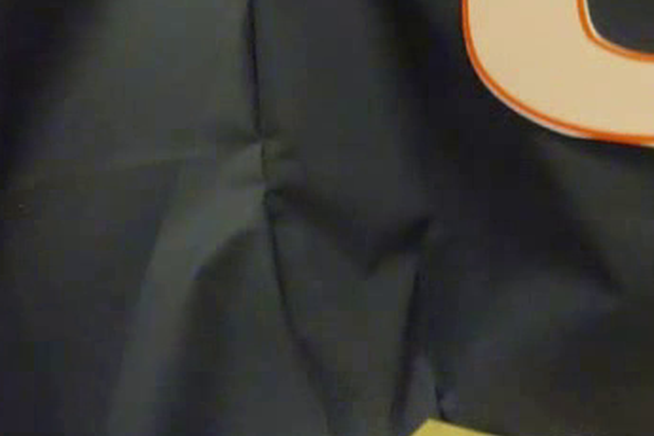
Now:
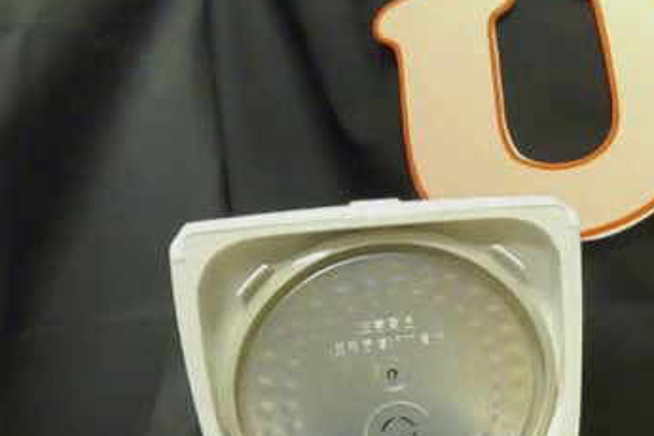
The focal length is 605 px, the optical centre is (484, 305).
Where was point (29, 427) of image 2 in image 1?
[13, 297]
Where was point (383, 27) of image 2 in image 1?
out of view
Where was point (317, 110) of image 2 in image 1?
out of view
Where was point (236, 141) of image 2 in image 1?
out of view
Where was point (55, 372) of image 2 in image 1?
[45, 235]
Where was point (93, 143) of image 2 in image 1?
out of view
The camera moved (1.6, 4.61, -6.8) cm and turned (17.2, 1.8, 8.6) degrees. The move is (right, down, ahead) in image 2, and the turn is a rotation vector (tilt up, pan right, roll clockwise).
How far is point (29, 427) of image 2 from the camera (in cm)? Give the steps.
Same point in image 1: (13, 297)
Lens distortion: too large to triangulate
Depth ~ 46.5 cm
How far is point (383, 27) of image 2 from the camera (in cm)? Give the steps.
Same point in image 1: out of view, so can't triangulate
Depth ~ 58.8 cm
